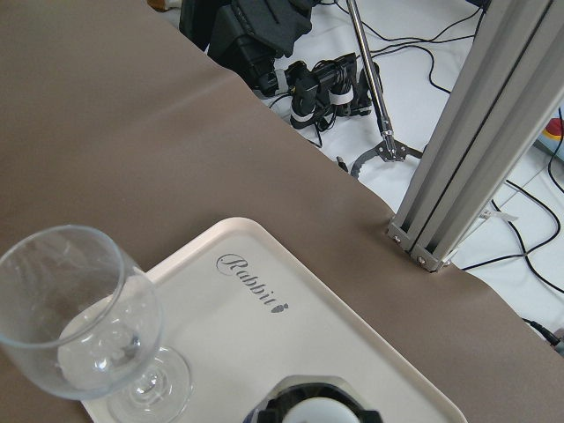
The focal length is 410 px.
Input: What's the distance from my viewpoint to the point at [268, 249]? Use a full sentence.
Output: The point at [268, 249] sits 42.5 cm from the camera.
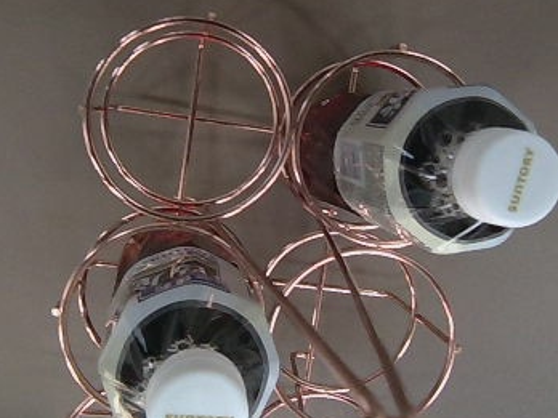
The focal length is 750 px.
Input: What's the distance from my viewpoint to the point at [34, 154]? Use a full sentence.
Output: The point at [34, 154] sits 43.2 cm from the camera.
